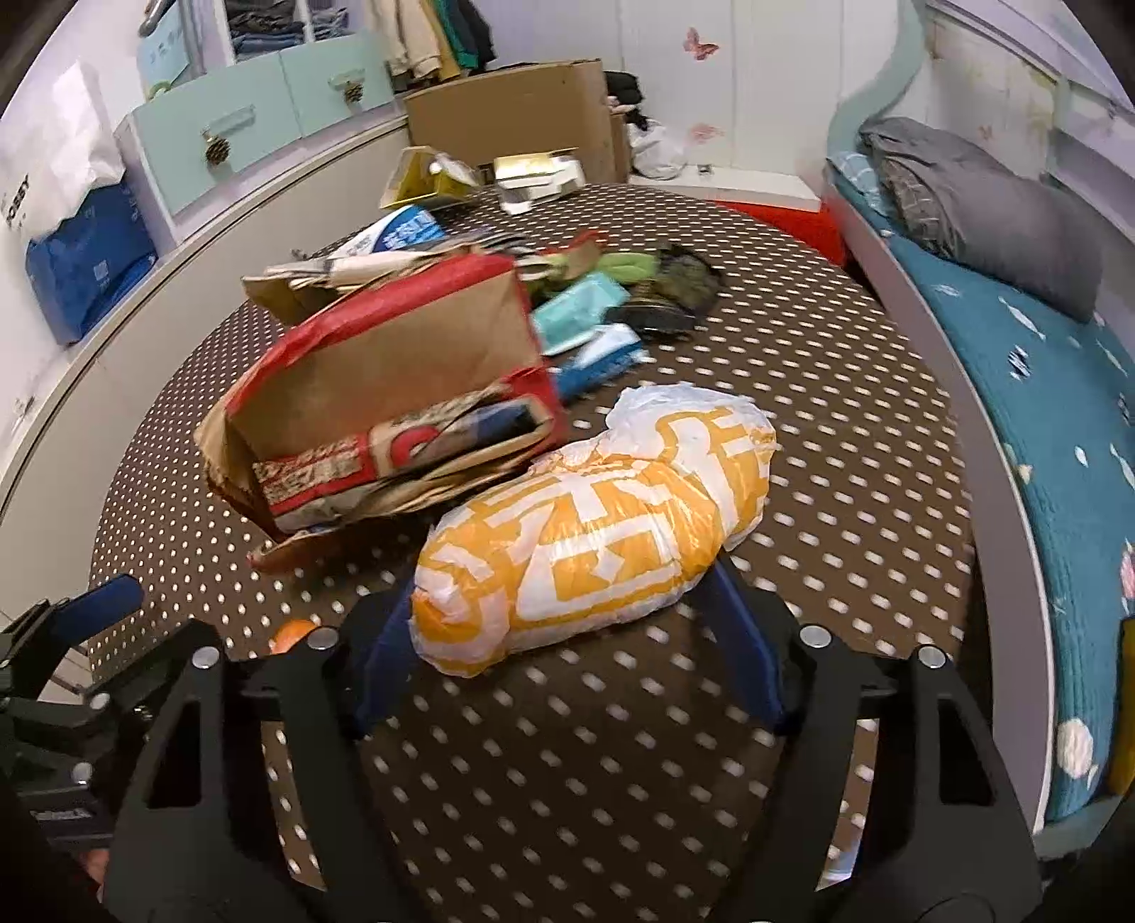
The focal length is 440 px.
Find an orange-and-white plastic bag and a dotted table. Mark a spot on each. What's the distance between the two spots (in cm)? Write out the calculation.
Orange-and-white plastic bag: at (603, 539), depth ≈ 10.4 cm
Dotted table: at (816, 397), depth ≈ 16.9 cm
Gap in the image plane ≈ 10.7 cm
Depth gap = 16.9 - 10.4 = 6.5 cm
Distance = sqrt(gap in the image plane^2 + depth gap^2) = sqrt(10.7^2 + 6.5^2) = 12.5 cm
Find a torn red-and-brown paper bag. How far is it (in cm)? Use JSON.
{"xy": [383, 397], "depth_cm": 10.8}
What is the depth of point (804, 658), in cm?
6.8
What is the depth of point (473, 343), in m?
0.114
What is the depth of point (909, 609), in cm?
10.6
